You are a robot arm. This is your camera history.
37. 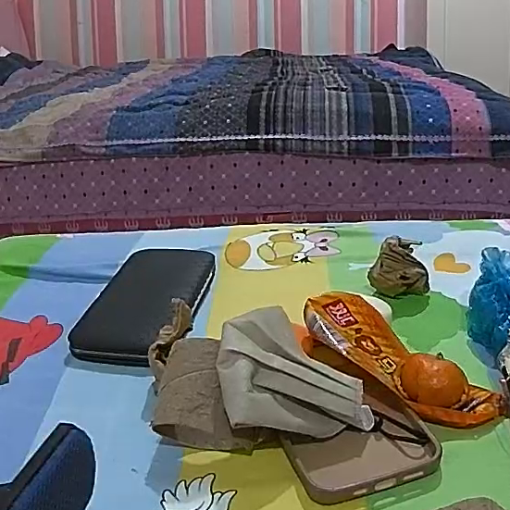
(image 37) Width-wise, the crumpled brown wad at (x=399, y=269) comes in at 4 cm.
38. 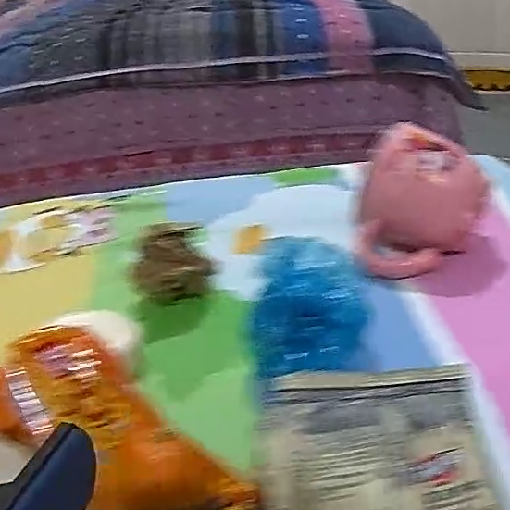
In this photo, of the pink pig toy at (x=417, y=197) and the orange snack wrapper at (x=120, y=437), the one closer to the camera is the orange snack wrapper.
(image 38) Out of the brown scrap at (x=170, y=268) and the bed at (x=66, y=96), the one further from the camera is the bed.
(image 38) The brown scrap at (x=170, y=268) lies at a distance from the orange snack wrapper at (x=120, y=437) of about 12 cm.
